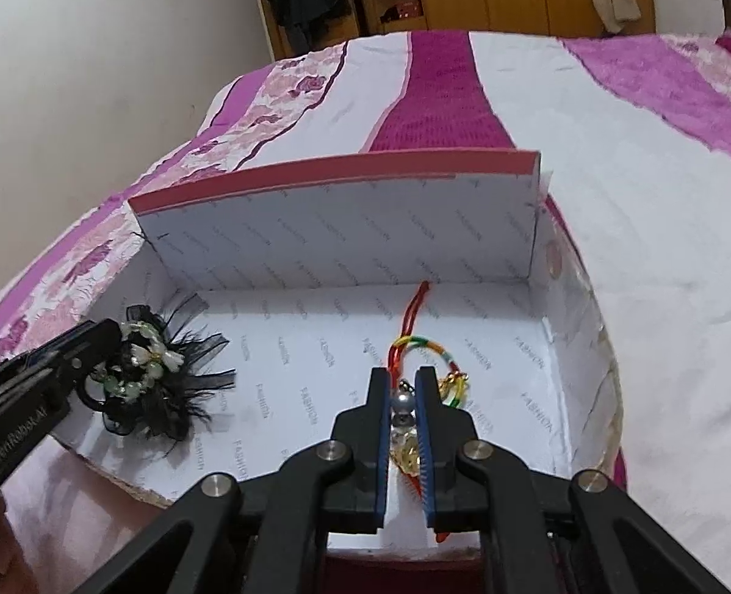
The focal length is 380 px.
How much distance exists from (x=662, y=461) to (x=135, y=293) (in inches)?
12.64

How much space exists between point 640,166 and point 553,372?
27.6cm

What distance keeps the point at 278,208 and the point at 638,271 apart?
0.717 ft

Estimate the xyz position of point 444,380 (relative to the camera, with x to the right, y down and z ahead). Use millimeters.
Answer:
(35, 38, 164)

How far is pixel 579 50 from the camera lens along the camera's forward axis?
737 mm

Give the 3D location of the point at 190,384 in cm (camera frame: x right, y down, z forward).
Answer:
(-10.1, 5.0, 19.4)

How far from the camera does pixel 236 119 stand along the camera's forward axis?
897 mm

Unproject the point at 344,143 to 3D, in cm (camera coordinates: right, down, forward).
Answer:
(-3.2, -21.3, 49.1)

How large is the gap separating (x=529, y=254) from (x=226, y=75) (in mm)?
2704

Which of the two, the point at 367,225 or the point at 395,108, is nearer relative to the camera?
the point at 367,225

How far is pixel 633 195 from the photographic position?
0.797ft

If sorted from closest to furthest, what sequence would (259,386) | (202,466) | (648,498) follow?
(648,498) → (202,466) → (259,386)

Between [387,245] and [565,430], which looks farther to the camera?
[387,245]

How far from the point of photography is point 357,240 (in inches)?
8.44

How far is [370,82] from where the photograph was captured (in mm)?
808

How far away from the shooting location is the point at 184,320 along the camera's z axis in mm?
246

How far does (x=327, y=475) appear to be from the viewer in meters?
0.07

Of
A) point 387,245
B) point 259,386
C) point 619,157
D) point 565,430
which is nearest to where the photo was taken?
point 565,430

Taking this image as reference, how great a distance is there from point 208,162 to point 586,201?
59.2 centimetres

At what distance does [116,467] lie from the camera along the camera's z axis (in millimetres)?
157

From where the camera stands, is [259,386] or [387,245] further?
[387,245]

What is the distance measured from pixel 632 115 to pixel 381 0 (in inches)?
101.20

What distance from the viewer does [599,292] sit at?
0.588 ft
